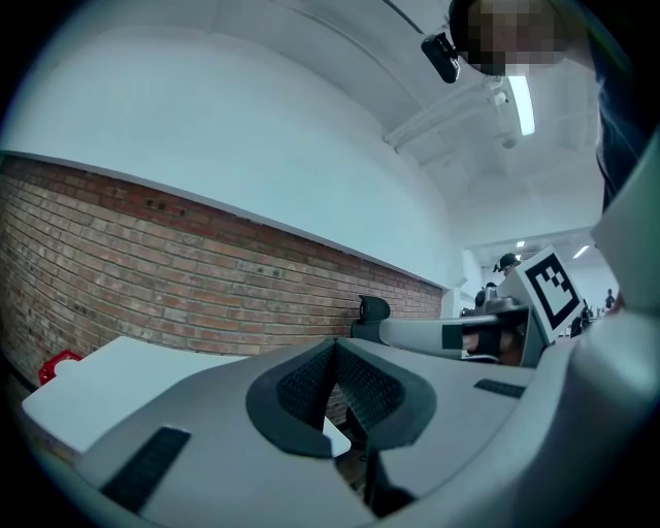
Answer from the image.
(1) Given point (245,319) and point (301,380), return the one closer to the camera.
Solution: point (301,380)
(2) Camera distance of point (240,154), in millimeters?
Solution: 592
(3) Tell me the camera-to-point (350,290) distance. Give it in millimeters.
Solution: 1062
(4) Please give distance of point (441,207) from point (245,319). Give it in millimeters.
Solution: 2938
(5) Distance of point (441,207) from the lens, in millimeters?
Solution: 2175
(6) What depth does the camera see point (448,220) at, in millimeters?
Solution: 2298
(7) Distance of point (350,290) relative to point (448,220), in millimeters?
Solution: 2458
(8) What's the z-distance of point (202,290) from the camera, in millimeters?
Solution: 583
